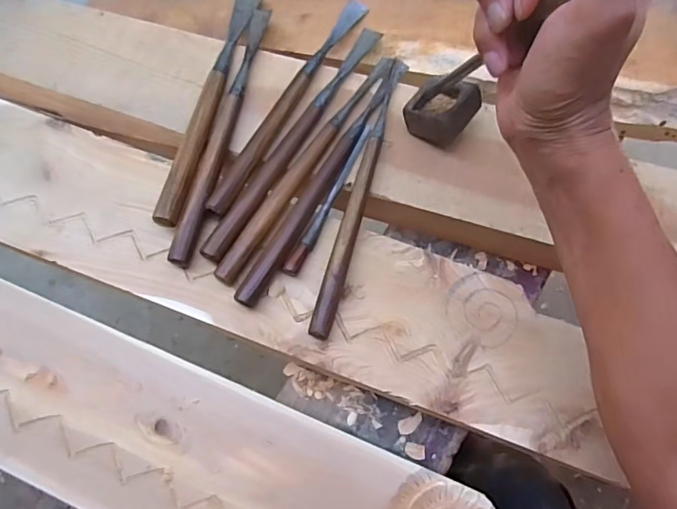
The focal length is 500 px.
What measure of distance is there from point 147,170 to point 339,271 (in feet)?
0.617

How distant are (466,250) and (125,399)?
31.2 cm

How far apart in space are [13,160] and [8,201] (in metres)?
0.037

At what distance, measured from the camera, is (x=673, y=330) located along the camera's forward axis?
10.58 inches

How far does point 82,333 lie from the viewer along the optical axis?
0.381m

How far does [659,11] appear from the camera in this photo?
47.4 centimetres

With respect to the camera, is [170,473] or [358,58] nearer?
[170,473]

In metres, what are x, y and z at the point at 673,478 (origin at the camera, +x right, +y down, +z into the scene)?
(0.185, 0.123, 0.277)

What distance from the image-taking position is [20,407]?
0.365 metres

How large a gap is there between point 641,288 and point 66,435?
0.386 meters

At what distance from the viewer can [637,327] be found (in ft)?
0.903

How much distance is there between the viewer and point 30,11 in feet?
1.558

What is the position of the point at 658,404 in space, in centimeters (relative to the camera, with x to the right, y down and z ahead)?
(17.4, 8.2, 27.4)

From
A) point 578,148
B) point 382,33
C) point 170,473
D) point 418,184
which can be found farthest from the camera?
point 382,33

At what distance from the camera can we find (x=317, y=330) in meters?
0.375

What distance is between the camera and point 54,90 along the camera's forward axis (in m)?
0.457

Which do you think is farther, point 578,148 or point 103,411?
point 103,411

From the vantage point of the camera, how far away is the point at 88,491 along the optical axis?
354 millimetres

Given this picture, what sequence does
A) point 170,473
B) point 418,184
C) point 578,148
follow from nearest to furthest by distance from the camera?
point 578,148, point 170,473, point 418,184

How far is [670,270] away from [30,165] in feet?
1.548

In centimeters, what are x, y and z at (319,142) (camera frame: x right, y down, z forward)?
(-1.6, -9.5, 42.7)

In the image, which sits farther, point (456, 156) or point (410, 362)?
point (456, 156)

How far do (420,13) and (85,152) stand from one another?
335mm
